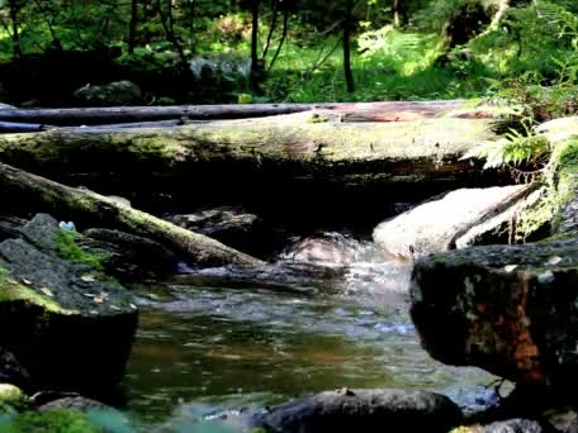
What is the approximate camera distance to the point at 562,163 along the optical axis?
5628mm

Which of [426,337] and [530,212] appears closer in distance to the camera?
[426,337]

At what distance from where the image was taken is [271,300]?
18.8ft

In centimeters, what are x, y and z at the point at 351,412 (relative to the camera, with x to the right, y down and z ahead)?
(24, 74, 327)

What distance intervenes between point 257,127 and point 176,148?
0.75 meters

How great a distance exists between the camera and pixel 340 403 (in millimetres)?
3277

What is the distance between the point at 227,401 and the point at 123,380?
20.2 inches

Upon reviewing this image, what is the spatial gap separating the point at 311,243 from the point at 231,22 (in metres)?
11.0

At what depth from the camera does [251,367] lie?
4.19 meters

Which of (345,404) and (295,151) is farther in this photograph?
(295,151)

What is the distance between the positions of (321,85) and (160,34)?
190 inches

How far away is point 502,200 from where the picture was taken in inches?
257

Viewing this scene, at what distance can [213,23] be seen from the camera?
57.1ft

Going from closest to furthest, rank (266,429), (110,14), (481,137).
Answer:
(266,429)
(481,137)
(110,14)

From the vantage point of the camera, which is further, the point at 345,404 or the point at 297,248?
the point at 297,248

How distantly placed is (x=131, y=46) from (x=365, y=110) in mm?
8006

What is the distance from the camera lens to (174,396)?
12.2 ft

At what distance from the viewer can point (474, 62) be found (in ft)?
41.9

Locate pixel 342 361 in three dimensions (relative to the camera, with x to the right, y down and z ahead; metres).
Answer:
(0.27, 0.73, 4.36)

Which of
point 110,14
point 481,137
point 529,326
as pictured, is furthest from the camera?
point 110,14

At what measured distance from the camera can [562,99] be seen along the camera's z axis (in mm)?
6828

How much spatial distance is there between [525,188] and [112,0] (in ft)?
39.5

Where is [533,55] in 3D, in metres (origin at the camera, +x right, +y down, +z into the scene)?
(3.25, -2.16, 11.60)
